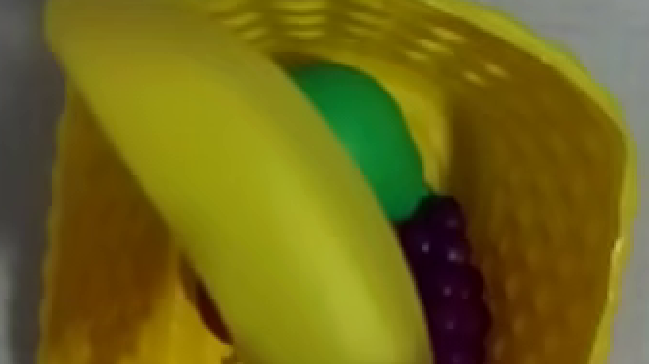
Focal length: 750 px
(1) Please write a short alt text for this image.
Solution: Close-up of what looks like toy fruit in a yellow basket.
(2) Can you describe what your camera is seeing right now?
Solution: I'm looking down into a yellow woven-look basket holding a large yellow banana, a rounded green object and a bunch of dark purple grapes, all of which look like toy fruit.
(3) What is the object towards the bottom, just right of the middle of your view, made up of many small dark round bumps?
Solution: A bunch of purple grapes
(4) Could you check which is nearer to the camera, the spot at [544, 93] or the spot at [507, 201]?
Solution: The spot at [544, 93]
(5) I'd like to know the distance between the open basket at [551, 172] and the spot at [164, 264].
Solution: Around 16.2 cm
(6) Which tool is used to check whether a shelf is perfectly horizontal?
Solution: A spirit level
